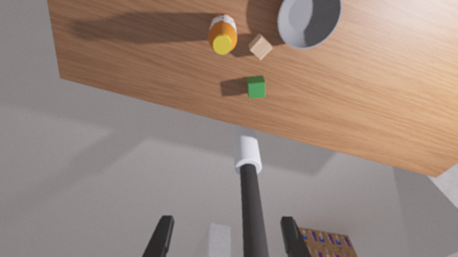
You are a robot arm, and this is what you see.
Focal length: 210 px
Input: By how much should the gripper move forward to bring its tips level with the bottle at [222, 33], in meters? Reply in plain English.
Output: Around 0.312 m to go.
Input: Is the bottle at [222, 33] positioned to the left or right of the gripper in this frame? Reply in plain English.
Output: I'm going with left.
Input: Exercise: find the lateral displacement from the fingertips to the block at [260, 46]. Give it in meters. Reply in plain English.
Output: Maybe 0.065 m right.
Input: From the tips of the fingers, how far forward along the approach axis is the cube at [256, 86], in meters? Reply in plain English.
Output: 0.387 m ahead.
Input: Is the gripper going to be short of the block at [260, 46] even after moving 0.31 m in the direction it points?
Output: yes
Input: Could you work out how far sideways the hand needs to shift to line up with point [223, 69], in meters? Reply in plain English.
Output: Best guess: 0.013 m left.
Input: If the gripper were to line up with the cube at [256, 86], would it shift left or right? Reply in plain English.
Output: My answer: right.
